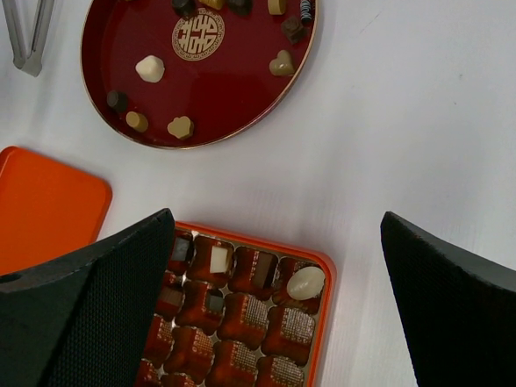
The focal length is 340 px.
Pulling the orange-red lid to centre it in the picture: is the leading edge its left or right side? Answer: right
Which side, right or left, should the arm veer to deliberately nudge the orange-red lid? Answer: left
